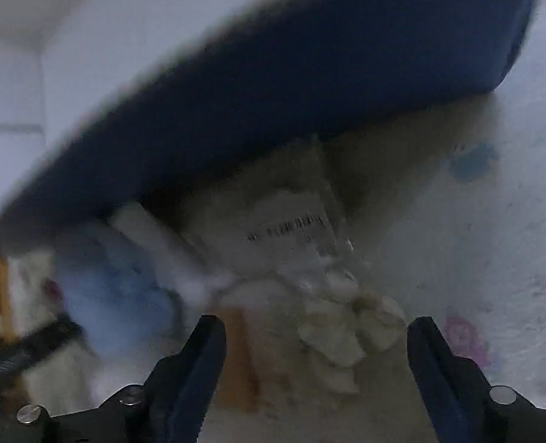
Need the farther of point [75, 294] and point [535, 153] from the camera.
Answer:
point [75, 294]
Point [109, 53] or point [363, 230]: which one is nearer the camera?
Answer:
point [363, 230]
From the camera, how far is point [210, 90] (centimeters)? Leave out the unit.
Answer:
5.9
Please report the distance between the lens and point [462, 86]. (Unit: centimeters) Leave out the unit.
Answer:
10.3
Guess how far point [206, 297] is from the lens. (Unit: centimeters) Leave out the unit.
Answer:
17.6
